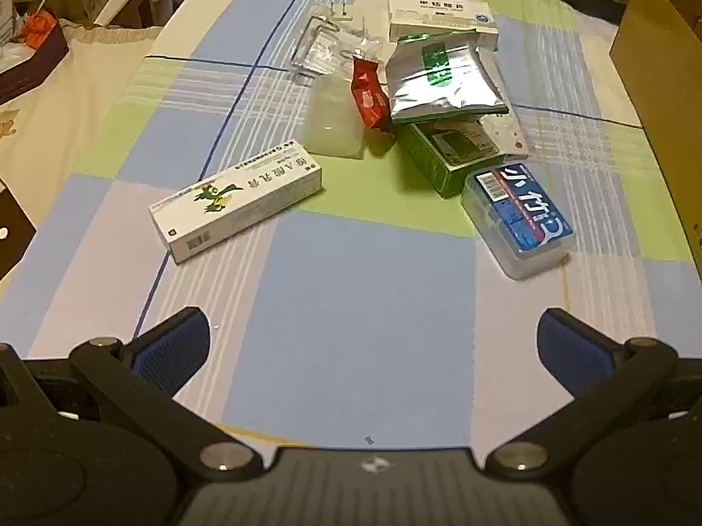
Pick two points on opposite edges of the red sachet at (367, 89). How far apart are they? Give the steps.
Real size: about 6.2 cm
Edge pixels: (358, 58), (380, 129)
Size in pixels = sqrt((380 - 358)^2 + (129 - 58)^2) = 74 px
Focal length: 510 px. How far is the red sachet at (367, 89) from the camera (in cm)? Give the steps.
Depth = focal length * real size / size in pixels = 510 * 6.2 / 74 = 42.7 cm
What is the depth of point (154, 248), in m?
0.339
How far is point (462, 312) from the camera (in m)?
0.331
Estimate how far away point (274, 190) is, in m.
0.353
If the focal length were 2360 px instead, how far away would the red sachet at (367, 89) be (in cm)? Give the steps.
Depth = focal length * real size / size in pixels = 2360 * 6.2 / 74 = 197.7 cm
